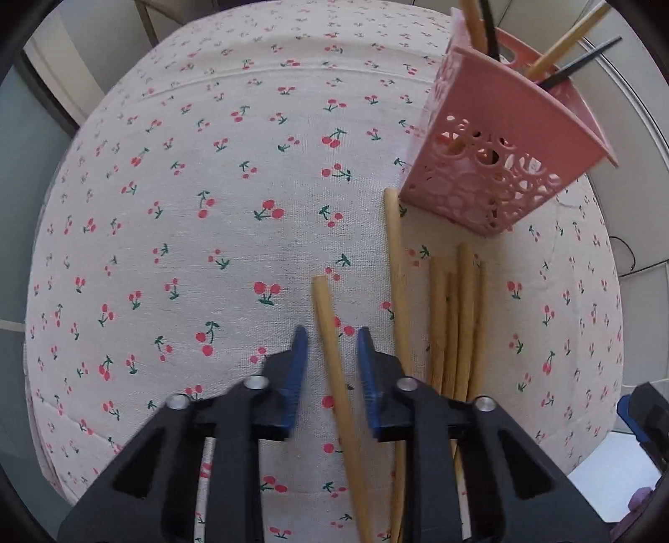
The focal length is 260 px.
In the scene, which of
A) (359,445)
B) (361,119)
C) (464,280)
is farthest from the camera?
(361,119)

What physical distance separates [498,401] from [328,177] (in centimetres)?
17.2

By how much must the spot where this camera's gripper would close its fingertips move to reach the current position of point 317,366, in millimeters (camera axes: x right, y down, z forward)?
(-8, 11, -9)

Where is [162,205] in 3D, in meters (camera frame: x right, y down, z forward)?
(-0.110, -0.043, 0.135)

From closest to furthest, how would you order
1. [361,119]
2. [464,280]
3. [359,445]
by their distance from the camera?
[359,445] < [464,280] < [361,119]

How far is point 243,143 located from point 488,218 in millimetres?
158

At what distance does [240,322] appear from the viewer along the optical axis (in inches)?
4.86

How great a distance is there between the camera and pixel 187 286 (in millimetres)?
125

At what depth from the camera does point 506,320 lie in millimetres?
132

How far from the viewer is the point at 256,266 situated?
13.0 centimetres

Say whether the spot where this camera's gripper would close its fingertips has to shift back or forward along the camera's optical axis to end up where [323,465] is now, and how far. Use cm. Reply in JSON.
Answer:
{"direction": "back", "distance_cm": 2.2}

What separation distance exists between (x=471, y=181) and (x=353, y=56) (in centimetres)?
17.9

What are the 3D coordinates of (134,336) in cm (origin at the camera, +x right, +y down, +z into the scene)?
(-11.9, 3.7, 11.6)

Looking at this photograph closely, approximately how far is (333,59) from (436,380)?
10.22 inches

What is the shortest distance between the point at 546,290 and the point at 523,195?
0.299 feet

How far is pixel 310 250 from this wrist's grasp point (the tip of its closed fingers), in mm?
48

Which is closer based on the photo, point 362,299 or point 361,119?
point 362,299

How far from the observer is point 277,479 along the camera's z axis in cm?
10.5

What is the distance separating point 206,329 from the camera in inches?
4.77

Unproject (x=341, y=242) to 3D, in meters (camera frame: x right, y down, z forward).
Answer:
(0.004, -0.017, 0.136)

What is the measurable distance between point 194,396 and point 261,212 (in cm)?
10.8

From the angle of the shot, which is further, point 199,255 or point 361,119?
point 361,119

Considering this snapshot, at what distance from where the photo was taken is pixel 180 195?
137 millimetres

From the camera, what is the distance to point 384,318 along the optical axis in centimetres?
12.9

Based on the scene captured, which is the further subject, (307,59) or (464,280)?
(307,59)

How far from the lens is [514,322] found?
0.132m

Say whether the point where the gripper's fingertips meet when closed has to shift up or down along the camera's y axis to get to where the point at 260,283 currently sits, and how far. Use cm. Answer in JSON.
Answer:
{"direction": "up", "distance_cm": 3.0}
